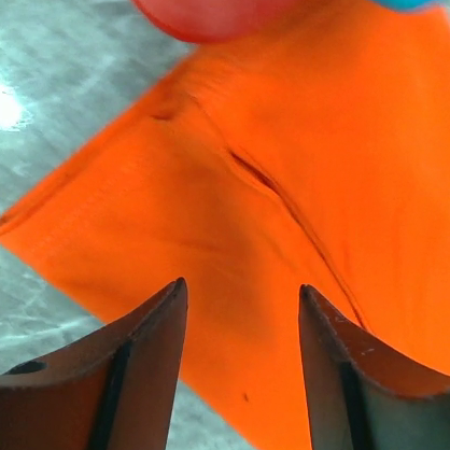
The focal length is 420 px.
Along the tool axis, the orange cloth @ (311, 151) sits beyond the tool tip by 79 millimeters.
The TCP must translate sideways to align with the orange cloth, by 30 millimeters to the right.
